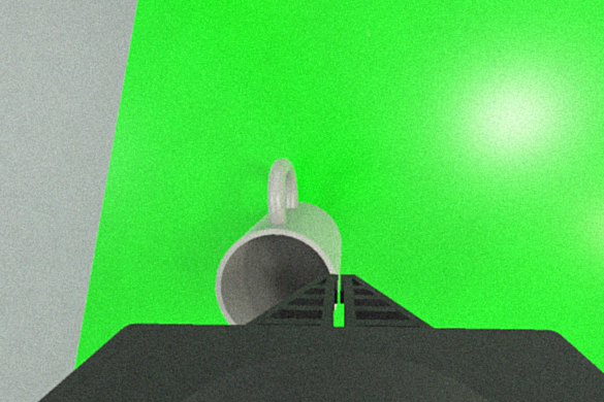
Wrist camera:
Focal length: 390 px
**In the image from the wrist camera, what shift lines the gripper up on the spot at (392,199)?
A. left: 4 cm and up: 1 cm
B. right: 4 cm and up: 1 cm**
B

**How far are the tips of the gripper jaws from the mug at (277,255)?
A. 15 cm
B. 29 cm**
A

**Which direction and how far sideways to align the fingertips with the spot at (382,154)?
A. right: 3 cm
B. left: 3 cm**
A

